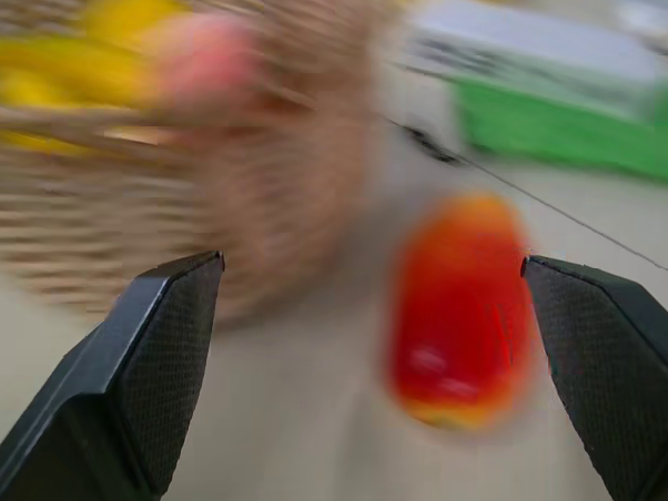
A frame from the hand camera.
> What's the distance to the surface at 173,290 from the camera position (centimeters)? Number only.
7.3
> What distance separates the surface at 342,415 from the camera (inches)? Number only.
6.3
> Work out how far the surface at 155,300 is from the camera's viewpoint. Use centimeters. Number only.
6.9
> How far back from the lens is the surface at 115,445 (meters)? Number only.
0.060
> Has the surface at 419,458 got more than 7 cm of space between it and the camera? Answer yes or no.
Yes
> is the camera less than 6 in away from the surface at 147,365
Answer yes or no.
Yes
